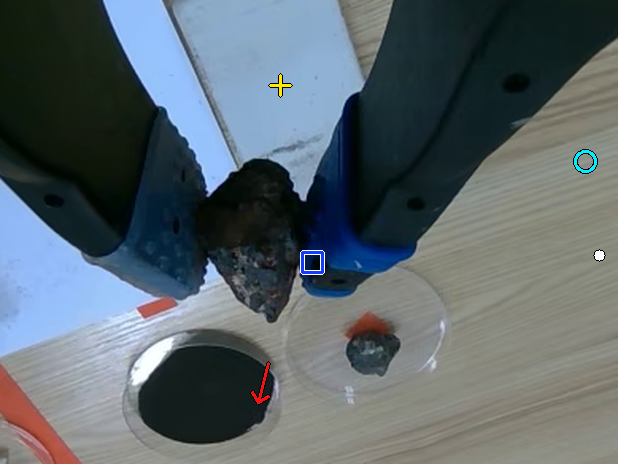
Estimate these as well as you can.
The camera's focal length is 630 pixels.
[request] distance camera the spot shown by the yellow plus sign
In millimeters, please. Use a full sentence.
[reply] Along the camera's viewing axis, the spot shown by the yellow plus sign is 265 mm out.
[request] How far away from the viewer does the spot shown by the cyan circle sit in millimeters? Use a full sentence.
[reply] The spot shown by the cyan circle has a depth from the camera of 312 mm.
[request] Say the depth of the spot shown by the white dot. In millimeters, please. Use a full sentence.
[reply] The distance between the camera and the spot shown by the white dot comes out to 342 mm.
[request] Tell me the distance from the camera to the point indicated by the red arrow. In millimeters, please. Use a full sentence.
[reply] In this image, the depth of the point indicated by the red arrow is roughly 361 mm.
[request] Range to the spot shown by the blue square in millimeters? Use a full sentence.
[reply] Looking through the camera, the spot shown by the blue square is about 139 mm away.
